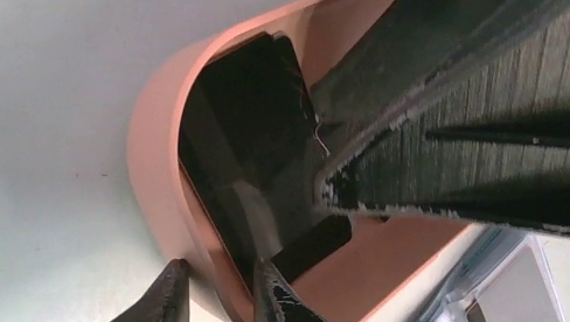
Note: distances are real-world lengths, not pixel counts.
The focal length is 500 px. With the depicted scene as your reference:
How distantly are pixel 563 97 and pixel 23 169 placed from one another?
0.14 meters

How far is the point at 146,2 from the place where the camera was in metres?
0.16

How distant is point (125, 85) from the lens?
0.523 ft

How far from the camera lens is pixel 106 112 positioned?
0.510 ft

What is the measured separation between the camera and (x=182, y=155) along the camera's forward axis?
165 millimetres

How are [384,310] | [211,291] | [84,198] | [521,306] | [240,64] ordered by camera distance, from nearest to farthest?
1. [211,291]
2. [84,198]
3. [240,64]
4. [384,310]
5. [521,306]

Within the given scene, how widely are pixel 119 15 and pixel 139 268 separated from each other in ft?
0.27

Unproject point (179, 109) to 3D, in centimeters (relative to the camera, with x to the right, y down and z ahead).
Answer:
(-2.6, -1.2, 12.0)

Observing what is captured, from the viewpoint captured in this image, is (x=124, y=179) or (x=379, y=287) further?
(x=379, y=287)

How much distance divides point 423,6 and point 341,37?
40 millimetres

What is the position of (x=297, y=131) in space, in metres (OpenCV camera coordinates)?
(0.004, -0.011, 0.193)

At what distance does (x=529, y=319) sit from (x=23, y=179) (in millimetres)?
265

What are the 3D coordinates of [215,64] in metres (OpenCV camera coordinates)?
(-0.024, -0.032, 0.171)

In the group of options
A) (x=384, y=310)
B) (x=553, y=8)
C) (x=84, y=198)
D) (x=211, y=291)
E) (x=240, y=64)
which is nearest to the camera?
(x=553, y=8)

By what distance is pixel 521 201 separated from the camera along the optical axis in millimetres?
133

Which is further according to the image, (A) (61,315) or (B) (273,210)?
(B) (273,210)

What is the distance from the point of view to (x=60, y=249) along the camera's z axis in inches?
5.75

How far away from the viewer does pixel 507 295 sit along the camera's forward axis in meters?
0.27

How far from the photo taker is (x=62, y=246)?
0.15 m

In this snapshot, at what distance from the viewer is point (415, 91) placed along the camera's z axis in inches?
4.89

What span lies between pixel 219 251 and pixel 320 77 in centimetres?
8.0

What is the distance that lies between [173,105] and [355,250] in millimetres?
110

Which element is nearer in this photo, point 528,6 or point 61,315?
point 528,6
